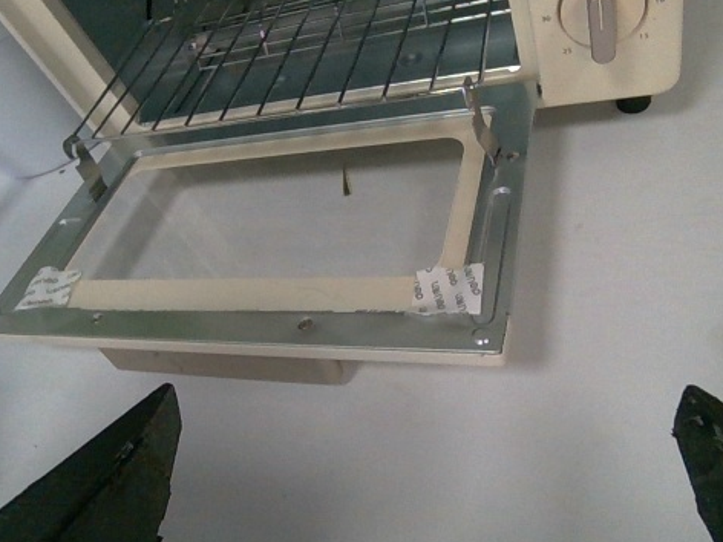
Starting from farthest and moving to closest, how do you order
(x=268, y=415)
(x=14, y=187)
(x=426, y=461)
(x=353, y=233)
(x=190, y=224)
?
1. (x=14, y=187)
2. (x=190, y=224)
3. (x=353, y=233)
4. (x=268, y=415)
5. (x=426, y=461)

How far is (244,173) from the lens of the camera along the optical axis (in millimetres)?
409

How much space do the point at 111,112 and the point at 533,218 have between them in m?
0.250

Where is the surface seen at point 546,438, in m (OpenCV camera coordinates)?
(0.071, 0.065, 0.236)

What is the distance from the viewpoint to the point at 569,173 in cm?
31.4

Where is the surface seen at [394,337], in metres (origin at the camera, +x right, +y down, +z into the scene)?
(0.012, 0.025, 0.232)

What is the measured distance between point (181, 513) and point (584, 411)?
0.177 metres

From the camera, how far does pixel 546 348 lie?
25.8cm

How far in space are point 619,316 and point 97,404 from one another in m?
0.264

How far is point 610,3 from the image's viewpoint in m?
0.243

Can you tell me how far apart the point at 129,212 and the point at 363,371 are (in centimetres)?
23.5

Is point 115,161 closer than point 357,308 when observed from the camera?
No

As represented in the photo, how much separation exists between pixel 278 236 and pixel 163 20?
205 mm

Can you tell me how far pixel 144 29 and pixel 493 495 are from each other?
1.233 feet

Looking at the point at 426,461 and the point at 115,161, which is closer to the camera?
the point at 426,461

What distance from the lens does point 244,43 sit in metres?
0.460

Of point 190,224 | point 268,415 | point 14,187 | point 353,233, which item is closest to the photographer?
point 268,415

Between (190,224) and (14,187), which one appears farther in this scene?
(14,187)

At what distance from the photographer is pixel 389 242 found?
1.068 feet

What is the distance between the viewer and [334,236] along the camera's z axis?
342 mm

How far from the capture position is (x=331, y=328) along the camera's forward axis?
24.7 cm

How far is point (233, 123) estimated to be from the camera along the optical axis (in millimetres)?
364

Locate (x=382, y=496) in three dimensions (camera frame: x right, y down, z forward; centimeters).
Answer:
(0.8, 9.0, 24.3)
